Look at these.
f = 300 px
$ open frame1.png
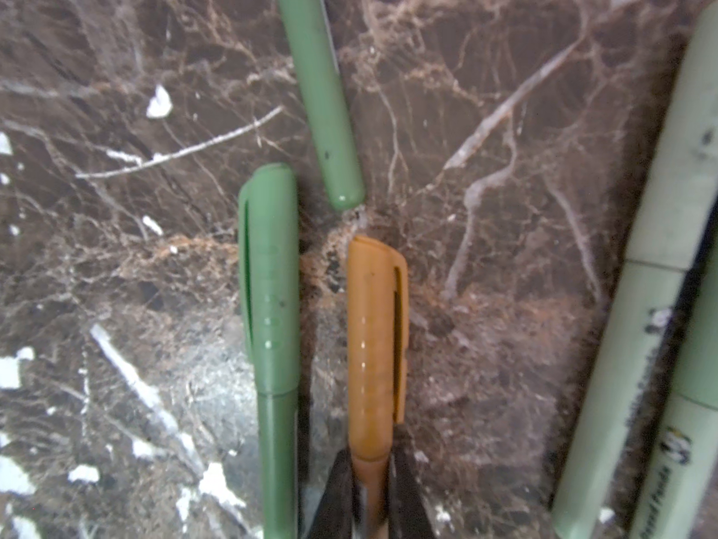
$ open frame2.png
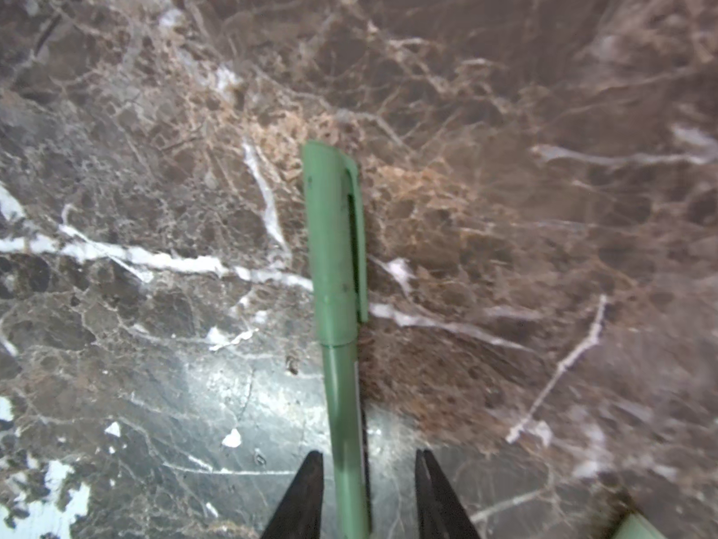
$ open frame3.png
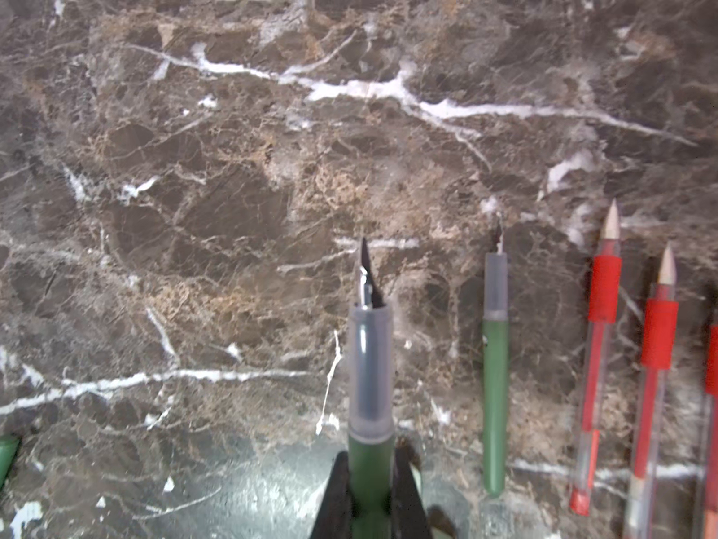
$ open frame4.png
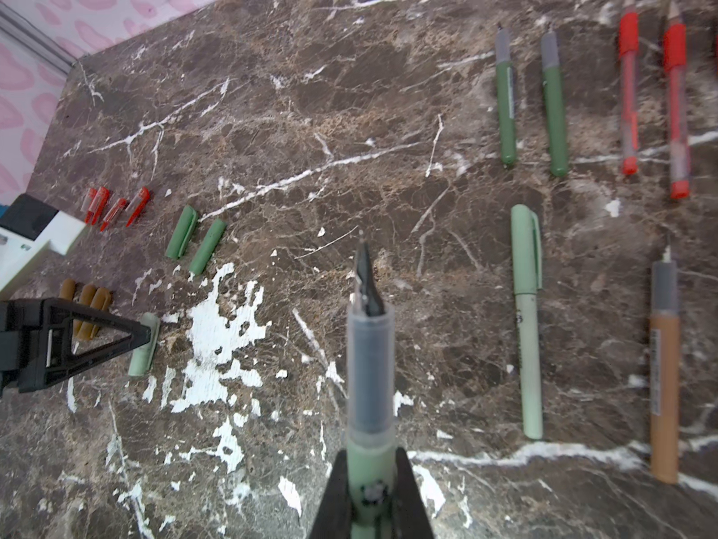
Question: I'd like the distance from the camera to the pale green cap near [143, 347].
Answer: 316 millimeters

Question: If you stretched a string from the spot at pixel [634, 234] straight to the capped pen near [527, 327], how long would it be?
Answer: 87 millimeters

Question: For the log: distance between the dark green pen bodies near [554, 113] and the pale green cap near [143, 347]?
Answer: 416 millimeters

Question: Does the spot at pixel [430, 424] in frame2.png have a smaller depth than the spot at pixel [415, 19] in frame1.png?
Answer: no

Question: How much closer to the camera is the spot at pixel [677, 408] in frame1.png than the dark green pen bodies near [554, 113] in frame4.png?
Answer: 133 millimeters

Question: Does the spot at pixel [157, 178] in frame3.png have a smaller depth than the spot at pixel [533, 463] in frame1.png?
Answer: no

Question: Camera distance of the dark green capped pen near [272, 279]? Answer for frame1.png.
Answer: 81 millimeters

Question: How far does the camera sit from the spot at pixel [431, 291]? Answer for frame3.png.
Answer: 162 millimeters

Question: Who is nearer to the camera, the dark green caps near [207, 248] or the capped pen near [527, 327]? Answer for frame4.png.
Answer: the capped pen

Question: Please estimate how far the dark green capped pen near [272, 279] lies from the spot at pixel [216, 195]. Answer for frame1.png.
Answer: 32 millimeters

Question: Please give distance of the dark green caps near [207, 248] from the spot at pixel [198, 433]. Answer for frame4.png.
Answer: 163 millimeters

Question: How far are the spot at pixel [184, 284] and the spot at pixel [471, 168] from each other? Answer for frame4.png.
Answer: 304 millimeters

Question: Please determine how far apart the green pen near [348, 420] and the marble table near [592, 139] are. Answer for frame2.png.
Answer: 111 millimeters

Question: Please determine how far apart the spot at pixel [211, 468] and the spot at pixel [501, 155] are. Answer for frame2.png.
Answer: 152 millimeters

